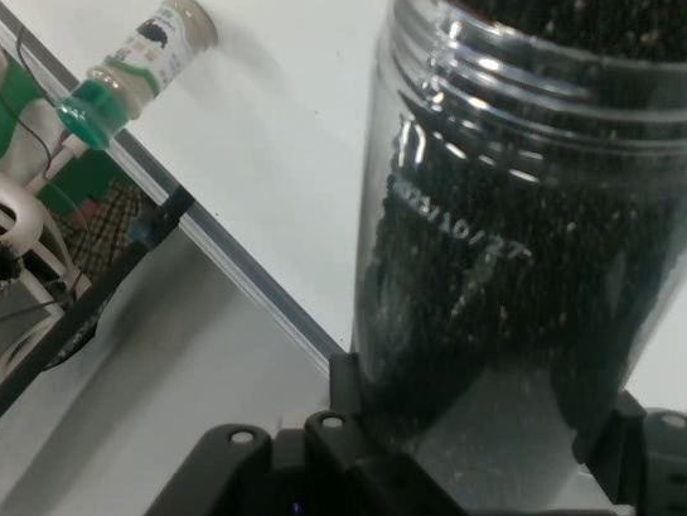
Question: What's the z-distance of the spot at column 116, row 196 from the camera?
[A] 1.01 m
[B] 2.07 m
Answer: [B] 2.07 m

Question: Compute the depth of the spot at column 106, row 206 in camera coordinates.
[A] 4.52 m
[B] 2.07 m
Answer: [B] 2.07 m

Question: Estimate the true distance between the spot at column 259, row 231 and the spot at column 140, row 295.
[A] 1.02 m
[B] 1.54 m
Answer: [B] 1.54 m

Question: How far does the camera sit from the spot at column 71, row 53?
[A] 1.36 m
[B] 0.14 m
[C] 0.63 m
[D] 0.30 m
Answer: [C] 0.63 m

